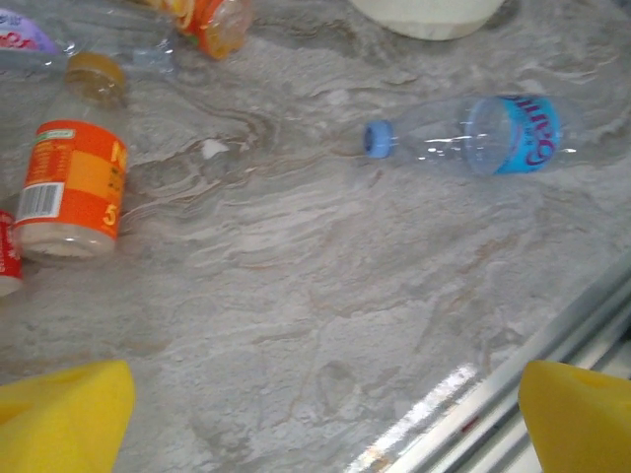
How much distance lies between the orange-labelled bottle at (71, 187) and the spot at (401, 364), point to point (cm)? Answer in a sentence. Measured point to point, the orange-labelled bottle at (71, 187) and the spot at (401, 364) are 26.8cm apart.
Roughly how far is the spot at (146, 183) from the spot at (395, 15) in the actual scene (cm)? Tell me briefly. Straight-line distance, the spot at (146, 183) to the spot at (395, 15): 30.3cm.
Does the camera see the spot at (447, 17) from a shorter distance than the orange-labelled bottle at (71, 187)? No.
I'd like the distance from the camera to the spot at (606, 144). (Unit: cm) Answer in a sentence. The distance between the lens and the spot at (606, 144) is 43.5cm.
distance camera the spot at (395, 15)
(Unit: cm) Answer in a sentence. The camera sees the spot at (395, 15) at a depth of 40.1cm.
